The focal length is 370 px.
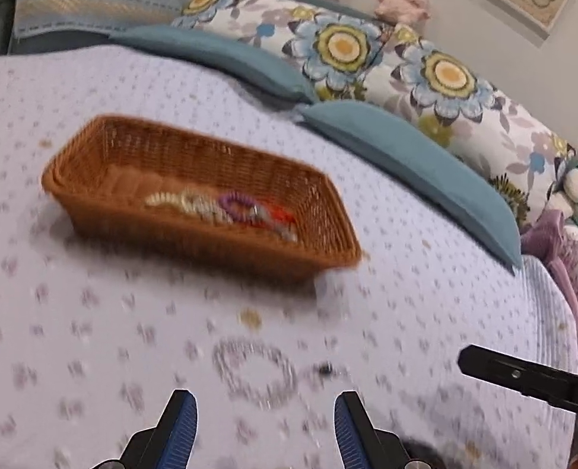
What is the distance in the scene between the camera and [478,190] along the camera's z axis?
0.806 m

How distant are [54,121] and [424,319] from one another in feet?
1.863

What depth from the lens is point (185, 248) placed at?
30.8 centimetres

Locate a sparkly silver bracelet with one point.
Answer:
(254, 373)

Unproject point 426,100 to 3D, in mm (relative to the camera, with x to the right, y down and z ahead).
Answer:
(388, -394, 946)

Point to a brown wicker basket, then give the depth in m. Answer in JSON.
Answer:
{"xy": [110, 135], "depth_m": 0.379}

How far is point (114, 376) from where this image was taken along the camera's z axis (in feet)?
0.631

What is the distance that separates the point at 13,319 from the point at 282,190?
1.107 feet

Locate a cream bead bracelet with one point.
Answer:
(163, 199)

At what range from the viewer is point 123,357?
208mm

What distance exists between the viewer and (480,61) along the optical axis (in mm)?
1098

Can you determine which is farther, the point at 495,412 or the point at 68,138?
the point at 68,138

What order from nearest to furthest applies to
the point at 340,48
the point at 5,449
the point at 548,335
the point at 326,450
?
the point at 5,449 < the point at 326,450 < the point at 548,335 < the point at 340,48

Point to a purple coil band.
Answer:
(237, 206)

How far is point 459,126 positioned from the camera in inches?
36.05

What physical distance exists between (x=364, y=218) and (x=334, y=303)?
0.282m

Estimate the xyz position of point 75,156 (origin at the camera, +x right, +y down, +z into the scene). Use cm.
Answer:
(-19.2, -8.0, 29.2)

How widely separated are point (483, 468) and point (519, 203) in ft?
2.830

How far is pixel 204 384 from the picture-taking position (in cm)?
22.1

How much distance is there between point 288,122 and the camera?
0.851m

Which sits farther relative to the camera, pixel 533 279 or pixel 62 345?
pixel 533 279
